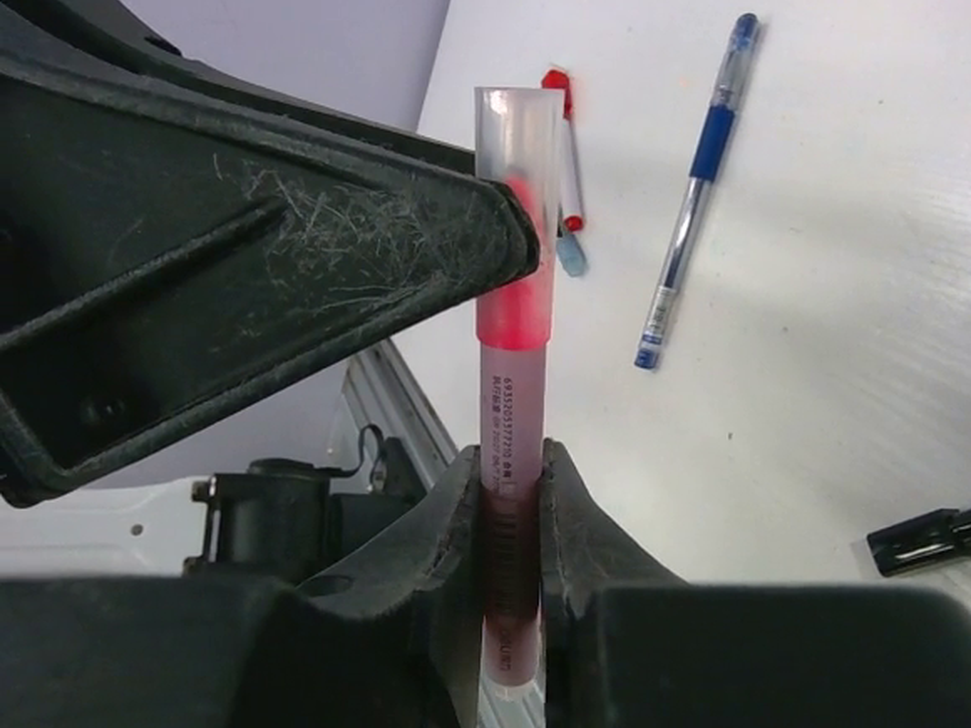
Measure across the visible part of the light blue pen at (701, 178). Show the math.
Physical size ~ 14.7 cm
Endpoints: (646, 369), (750, 14)
Size in pixels = sqrt((750 - 646)**2 + (369 - 14)**2) = 370 px
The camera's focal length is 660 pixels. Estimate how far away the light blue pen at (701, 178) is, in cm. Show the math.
Distance from the camera = focal length * physical size / size in pixels = 660 * 14.7 / 370 = 26.2 cm
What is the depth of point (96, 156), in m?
0.093
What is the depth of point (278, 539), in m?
0.407
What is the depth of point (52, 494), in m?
0.104
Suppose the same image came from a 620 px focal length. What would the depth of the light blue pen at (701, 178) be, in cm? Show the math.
Distance from the camera = focal length * physical size / size in pixels = 620 * 14.7 / 370 = 24.6 cm
